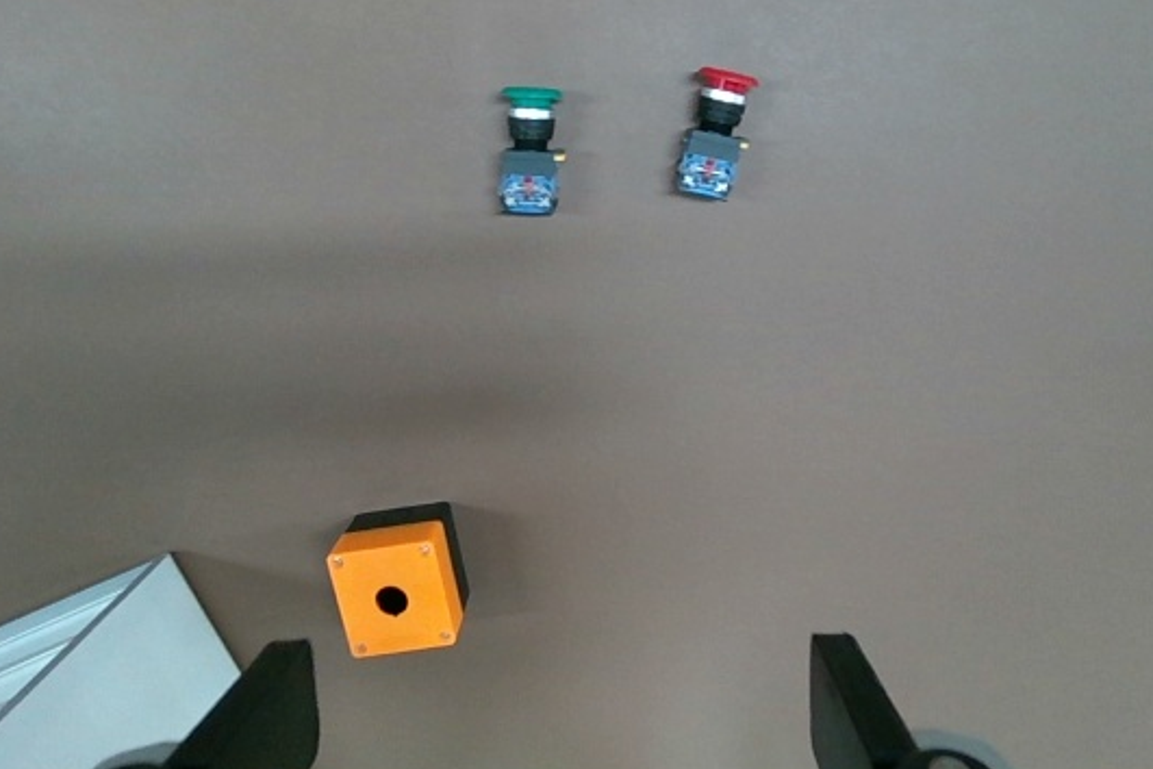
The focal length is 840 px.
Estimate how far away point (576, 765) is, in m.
0.673
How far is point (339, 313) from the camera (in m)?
0.579
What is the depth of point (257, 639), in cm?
64.2
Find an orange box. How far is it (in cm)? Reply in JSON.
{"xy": [394, 568], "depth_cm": 56.1}
